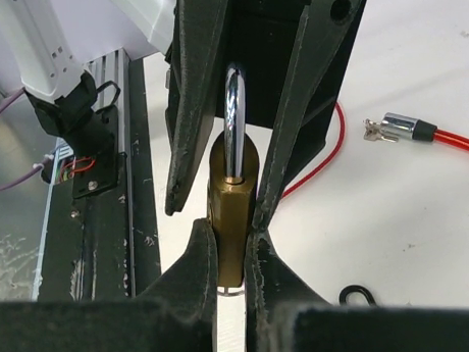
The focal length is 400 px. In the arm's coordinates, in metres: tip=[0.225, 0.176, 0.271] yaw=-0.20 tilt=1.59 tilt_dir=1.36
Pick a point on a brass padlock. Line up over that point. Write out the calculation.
Brass padlock: at (235, 155)
Spot straight below the gripper: (235, 230)
Offset right in the image ≈ 0.011 m
Offset up in the image ≈ 0.003 m
Image right, in the arm's axes = (cos(yaw), sin(yaw)) = (cos(-0.20), sin(-0.20)) = (0.980, -0.199)
Image up, in the arm's axes = (-sin(yaw), cos(yaw)) = (0.199, 0.980)
Move = offset right × image right + offset up × image up = 0.011 × (0.980, -0.199) + 0.003 × (0.199, 0.980) = (0.011, 0.001) m
New position = tip + move = (0.225, 0.176) + (0.011, 0.001) = (0.236, 0.177) m
Distance to move = √(0.011² + 0.001²) = 0.011 m
Lined up before the move (within 0.02 m)? 0.011 < 0.02, so yes
